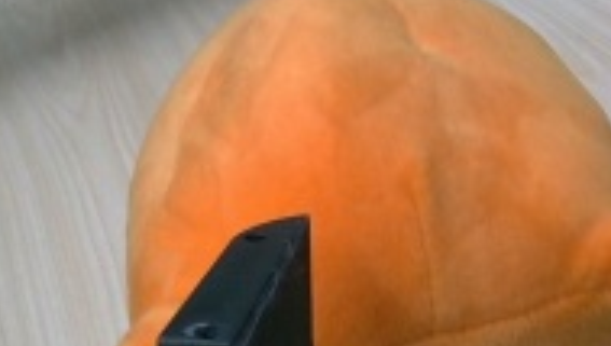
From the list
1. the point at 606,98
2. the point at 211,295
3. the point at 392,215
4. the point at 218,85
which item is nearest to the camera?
the point at 211,295

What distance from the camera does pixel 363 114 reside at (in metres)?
0.114

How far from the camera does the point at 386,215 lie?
108mm

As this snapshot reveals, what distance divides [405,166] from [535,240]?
0.97 inches

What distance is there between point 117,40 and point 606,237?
1.140 feet

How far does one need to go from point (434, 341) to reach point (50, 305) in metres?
0.207

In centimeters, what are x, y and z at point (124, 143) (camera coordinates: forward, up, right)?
(34.1, 1.3, -8.1)

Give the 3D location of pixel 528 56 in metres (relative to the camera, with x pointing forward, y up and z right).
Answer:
(0.148, 0.025, 0.048)

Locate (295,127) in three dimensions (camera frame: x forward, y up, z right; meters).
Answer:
(0.116, 0.007, -0.001)

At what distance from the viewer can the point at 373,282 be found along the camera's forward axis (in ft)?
0.353

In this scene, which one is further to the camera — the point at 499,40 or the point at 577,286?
the point at 499,40

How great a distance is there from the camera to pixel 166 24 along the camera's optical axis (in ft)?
1.343

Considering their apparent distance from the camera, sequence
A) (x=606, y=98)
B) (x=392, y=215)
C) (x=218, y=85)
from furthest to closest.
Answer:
(x=606, y=98), (x=218, y=85), (x=392, y=215)

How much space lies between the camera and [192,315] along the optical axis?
7.5cm

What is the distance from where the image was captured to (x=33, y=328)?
0.906 feet

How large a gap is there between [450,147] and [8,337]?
0.726ft

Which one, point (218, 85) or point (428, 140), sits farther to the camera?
point (218, 85)

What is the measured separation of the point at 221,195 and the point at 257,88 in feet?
0.064

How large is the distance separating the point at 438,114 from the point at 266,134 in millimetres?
29

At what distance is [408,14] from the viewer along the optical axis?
142mm

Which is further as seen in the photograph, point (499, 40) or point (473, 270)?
point (499, 40)

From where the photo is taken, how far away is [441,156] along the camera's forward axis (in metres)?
0.111

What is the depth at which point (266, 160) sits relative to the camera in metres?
0.117
